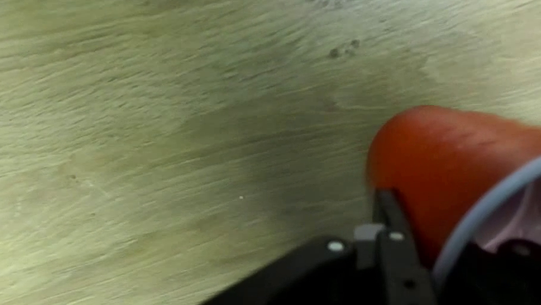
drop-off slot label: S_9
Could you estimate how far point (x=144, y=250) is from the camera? 11.5 in
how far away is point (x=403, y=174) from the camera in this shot 6.5 in
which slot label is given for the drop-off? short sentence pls The drop-off slot label is S_9.
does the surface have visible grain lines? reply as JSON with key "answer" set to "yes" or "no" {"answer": "yes"}
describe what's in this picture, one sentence A blurry close-up of a light wood-grain surface, with a black gripper and an orange-red cup-like object with a pale rim at the lower right.
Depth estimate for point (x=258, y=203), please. 10.7 in
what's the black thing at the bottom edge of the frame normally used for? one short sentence It looks like a gripper, used for grasping and holding objects.
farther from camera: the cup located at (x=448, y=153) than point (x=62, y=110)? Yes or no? No
